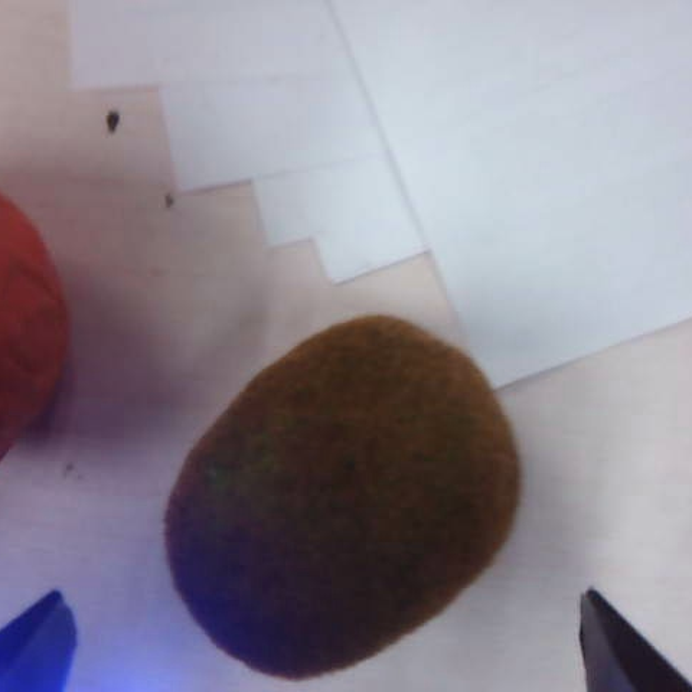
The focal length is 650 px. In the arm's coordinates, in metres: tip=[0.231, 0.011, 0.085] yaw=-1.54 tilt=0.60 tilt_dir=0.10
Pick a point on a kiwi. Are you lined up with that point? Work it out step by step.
Kiwi: pixel (346, 496)
Spot straight below the gripper: (335, 575)
Gap right in the picture ≈ 0.002 m
Gap up in the picture ≈ 0.013 m
Picture right, in the arm's axes = (cos(yaw), sin(yaw)) = (cos(-1.54), sin(-1.54)) = (0.031, -1.000)
Picture up, in the arm's axes = (-sin(yaw), cos(yaw)) = (1.000, 0.031)
Move = gap right × picture right + gap up × picture up = 0.002 × (0.031, -1.000) + 0.013 × (1.000, 0.031) = (0.013, -0.002) m
Target = tip + move = (0.231, 0.011) + (0.013, -0.002) = (0.244, 0.009) m
Distance to move = √(0.013² + (-0.002)²) = 0.013 m
Lined up (within 0.02 m)? 0.013 < 0.02, so yes
